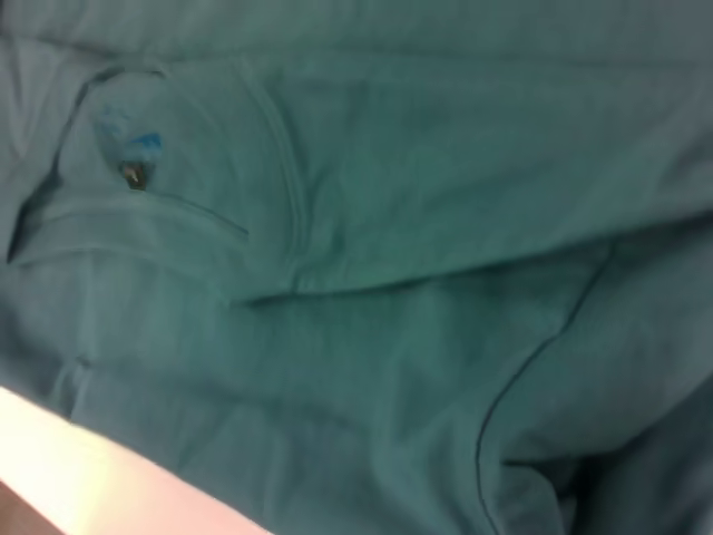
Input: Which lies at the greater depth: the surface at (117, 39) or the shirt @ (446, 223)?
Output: surface at (117, 39)
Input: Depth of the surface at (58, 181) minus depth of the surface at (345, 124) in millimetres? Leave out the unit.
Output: 82
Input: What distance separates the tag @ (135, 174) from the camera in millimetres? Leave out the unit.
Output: 327
